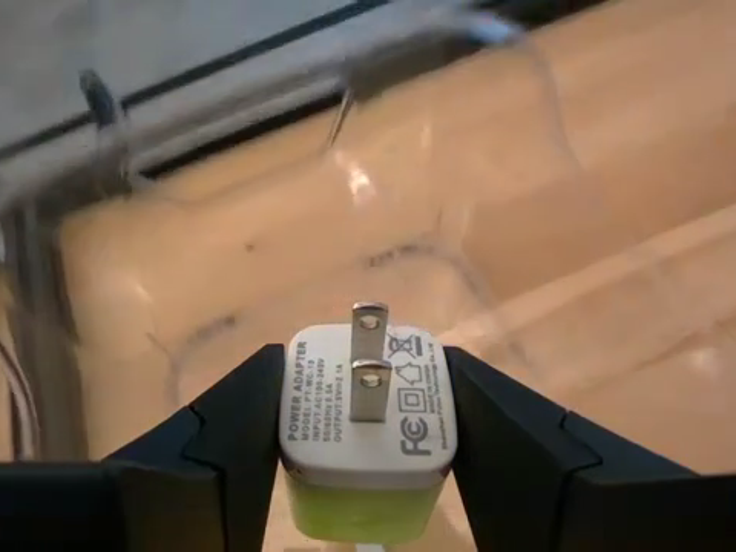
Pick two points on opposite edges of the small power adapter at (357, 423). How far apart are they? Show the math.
Physical span ≈ 3.0 cm
Endpoints: (279, 423), (454, 423)
Span in the image = 454 − 279 = 175 px
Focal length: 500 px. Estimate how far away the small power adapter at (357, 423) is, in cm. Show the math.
Depth = focal length × physical span / span in the image = 500 × 3.0 / 175 = 8.6 cm
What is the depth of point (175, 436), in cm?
6.6
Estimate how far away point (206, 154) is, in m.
0.283
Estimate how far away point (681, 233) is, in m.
0.219
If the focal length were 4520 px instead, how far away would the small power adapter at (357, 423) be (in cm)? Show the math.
Depth = focal length × physical span / span in the image = 4520 × 3.0 / 175 = 77.5 cm
